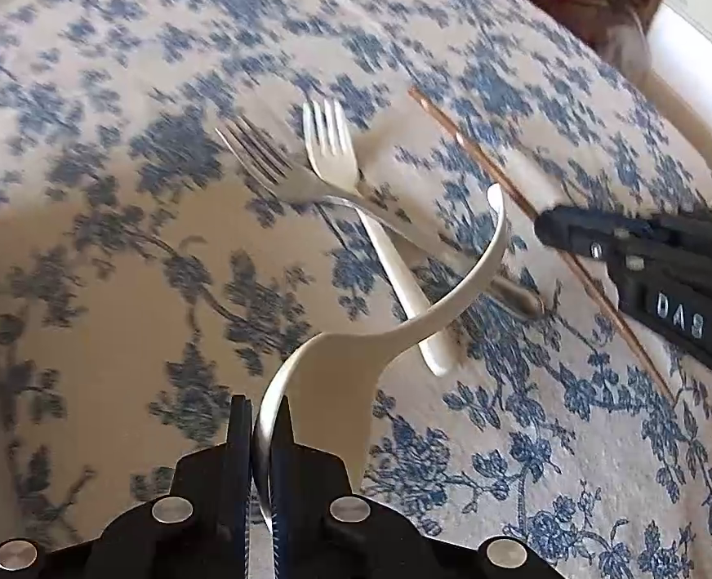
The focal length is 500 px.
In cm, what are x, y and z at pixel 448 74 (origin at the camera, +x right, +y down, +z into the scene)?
(7.3, -15.5, 34.2)

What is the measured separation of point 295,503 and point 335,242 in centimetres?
16.3

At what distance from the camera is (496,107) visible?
1.081ft

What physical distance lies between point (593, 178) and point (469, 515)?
0.778ft

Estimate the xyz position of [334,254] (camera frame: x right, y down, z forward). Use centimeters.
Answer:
(-1.0, -1.6, 23.1)

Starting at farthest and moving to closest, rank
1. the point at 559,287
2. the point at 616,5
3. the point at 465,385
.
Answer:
1. the point at 616,5
2. the point at 559,287
3. the point at 465,385

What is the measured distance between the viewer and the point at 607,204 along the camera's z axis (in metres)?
0.30

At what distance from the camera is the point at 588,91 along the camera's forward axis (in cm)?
38.3

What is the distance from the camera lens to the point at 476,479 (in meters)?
0.18

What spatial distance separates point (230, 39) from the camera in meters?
0.32

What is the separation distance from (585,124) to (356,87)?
0.599 ft

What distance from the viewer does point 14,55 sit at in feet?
0.93

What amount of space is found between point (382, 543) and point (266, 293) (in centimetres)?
15.1

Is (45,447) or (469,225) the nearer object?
(45,447)

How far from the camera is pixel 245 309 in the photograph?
20.6 centimetres

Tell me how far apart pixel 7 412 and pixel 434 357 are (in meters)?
0.17

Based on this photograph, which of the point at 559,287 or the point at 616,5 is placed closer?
the point at 559,287

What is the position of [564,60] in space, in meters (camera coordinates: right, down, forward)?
(0.205, -0.209, 0.409)

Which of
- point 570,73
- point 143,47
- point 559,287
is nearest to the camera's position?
point 559,287

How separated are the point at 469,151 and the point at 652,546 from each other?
239mm

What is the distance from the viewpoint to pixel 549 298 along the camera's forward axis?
0.24m

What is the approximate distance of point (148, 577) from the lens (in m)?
0.06

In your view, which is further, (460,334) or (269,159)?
(269,159)
